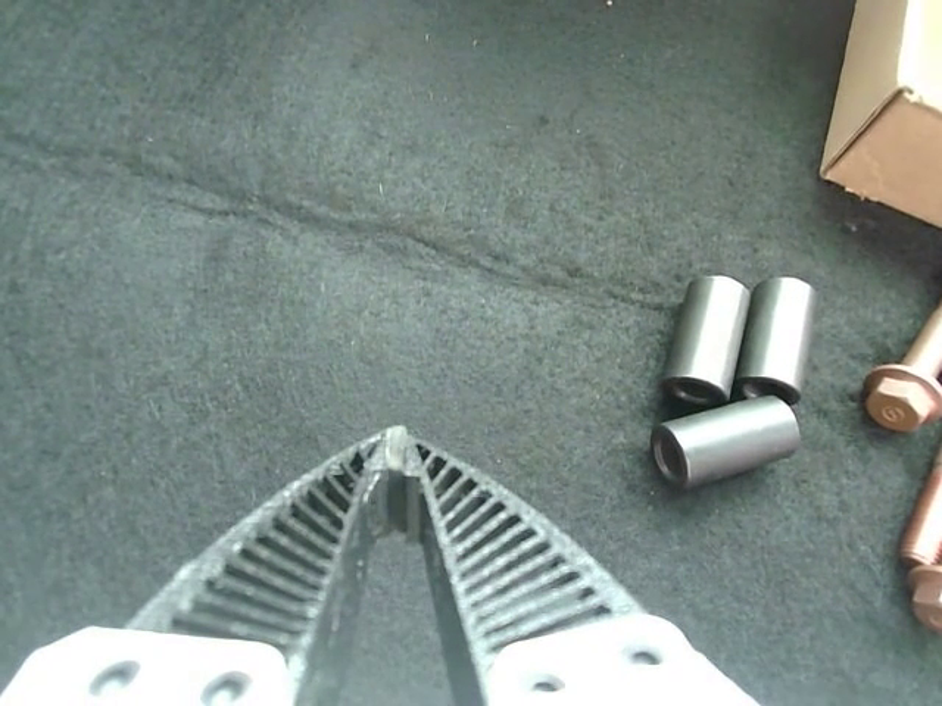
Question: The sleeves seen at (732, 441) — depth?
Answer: Roughly 17.1 centimeters from the viewpoint.

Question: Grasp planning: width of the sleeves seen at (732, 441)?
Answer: It's about 1.8 centimeters across.

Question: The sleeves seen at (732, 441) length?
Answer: It comes to about 3.8 centimeters.

